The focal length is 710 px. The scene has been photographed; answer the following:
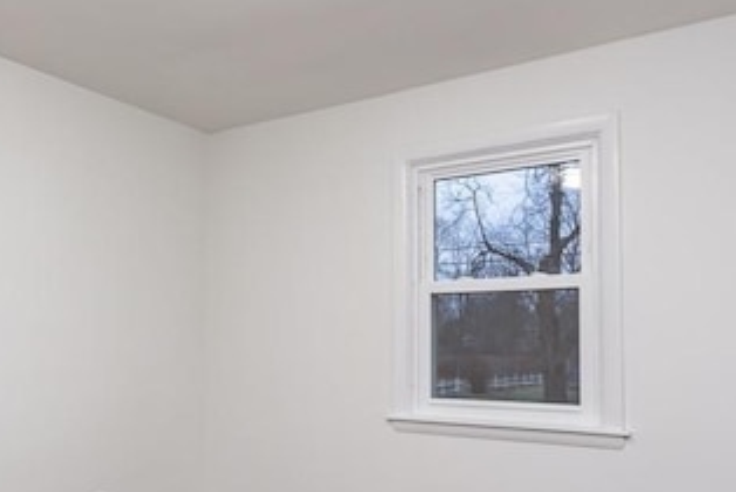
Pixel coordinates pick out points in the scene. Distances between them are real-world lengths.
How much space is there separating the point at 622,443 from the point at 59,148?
2635 mm

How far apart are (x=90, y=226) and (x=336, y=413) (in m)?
1.49

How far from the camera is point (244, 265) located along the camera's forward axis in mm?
3775

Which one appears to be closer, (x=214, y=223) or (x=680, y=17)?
(x=680, y=17)

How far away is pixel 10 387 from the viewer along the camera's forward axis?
106 inches

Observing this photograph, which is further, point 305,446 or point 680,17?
point 305,446

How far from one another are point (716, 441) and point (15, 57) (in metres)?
3.06

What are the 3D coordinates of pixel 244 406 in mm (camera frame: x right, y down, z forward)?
(-666, 864, 3681)

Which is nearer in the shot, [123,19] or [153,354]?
[123,19]

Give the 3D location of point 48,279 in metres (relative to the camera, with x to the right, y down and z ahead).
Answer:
(-1.40, 0.14, 2.92)

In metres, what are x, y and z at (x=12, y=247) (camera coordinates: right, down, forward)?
(-1.48, 0.00, 2.78)

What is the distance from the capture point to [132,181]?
136 inches

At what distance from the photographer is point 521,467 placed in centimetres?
300

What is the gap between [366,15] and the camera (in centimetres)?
266

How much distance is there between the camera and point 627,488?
281 centimetres

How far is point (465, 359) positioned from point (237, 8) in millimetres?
1765

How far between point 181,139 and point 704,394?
8.86 ft

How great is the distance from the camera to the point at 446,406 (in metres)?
3.26

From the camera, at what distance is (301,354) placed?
140 inches

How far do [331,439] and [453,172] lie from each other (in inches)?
54.9

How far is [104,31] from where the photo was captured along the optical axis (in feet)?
8.68
